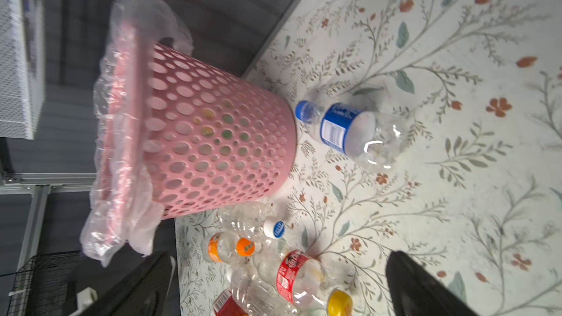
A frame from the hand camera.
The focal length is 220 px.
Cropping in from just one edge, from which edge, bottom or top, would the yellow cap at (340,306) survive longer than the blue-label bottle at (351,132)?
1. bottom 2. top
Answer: 2. top
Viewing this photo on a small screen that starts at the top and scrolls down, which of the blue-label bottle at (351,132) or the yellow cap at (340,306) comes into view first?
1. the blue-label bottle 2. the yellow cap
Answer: 1. the blue-label bottle
